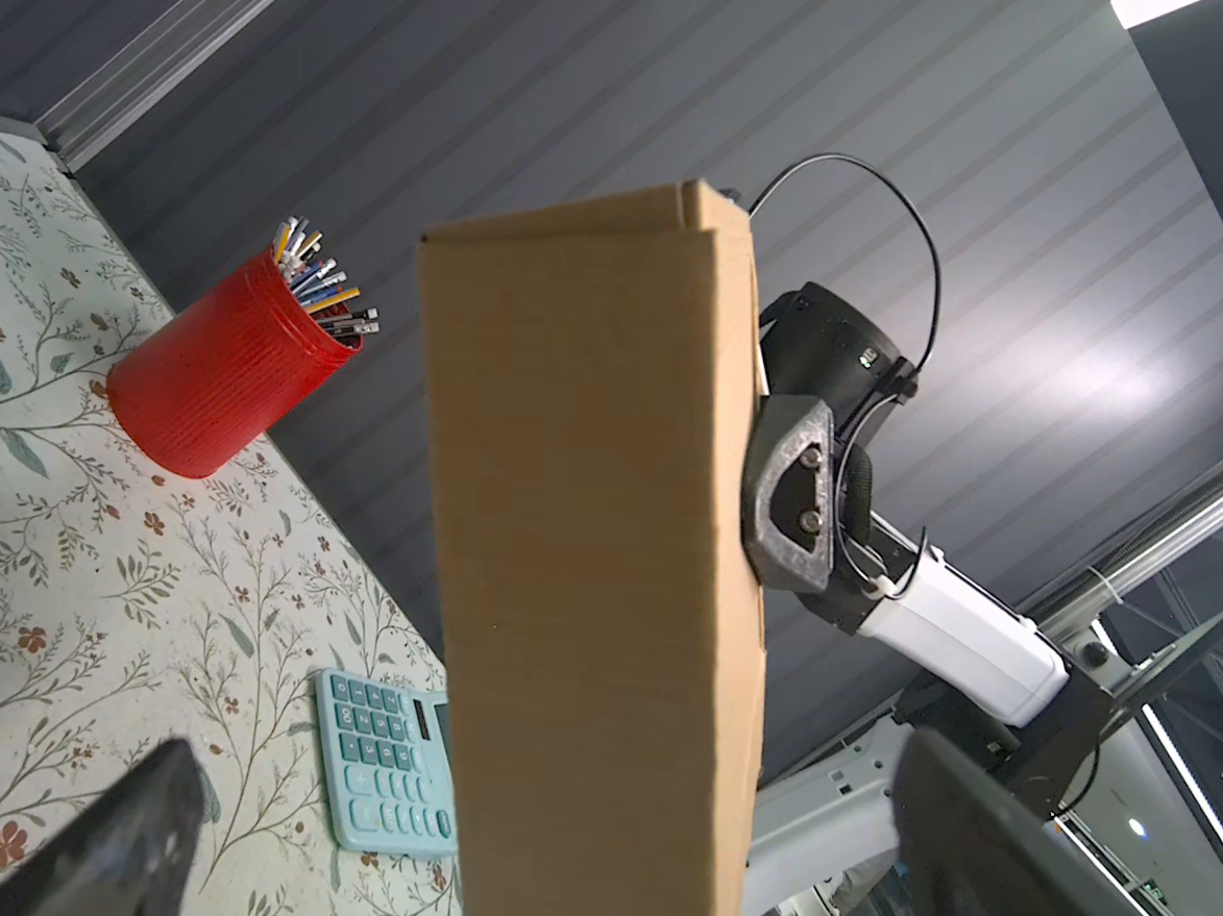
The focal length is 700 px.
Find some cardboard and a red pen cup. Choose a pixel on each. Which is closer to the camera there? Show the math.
Cardboard: pixel (589, 311), depth ≈ 11.3 cm
Red pen cup: pixel (242, 354), depth ≈ 49.4 cm
Depths: 11.3 < 49.4
Closer to the camera: cardboard
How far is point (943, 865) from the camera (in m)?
0.083
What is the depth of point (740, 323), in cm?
13.1
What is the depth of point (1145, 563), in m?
0.774
